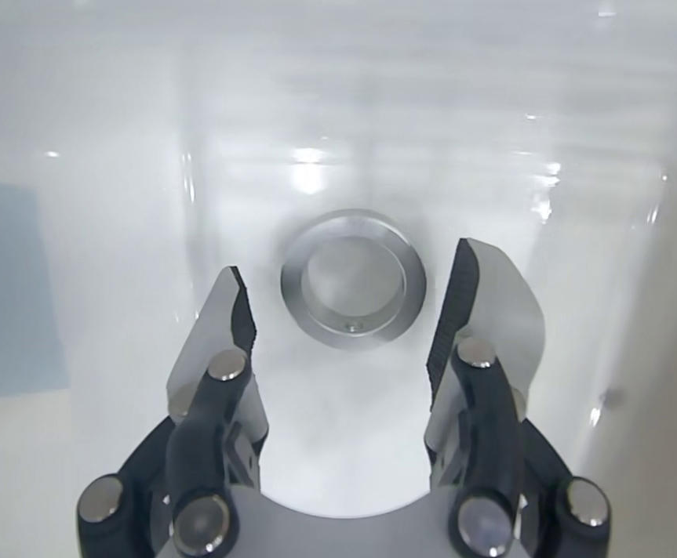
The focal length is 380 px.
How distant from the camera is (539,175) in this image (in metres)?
0.125

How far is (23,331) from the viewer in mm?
165

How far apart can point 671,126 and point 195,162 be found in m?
0.168

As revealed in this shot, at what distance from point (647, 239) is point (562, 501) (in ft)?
0.372

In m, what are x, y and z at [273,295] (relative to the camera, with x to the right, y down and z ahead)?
(-0.026, 0.007, 0.152)

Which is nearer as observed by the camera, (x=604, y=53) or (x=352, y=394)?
(x=604, y=53)

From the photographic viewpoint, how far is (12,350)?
169mm

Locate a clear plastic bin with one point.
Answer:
(373, 41)

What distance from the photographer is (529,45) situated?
0.359 ft

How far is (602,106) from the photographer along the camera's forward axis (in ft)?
0.376

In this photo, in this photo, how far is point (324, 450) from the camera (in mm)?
184

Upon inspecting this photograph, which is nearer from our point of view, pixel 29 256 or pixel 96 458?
pixel 29 256

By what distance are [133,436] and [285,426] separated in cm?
7.2

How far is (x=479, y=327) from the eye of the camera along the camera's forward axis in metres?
0.092

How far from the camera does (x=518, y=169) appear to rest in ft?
0.411

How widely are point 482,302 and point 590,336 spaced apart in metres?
0.087

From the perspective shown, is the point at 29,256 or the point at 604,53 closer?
the point at 604,53

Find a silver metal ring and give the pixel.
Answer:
[352,278]

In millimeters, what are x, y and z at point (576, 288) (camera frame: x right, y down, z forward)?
(93, 5, 141)
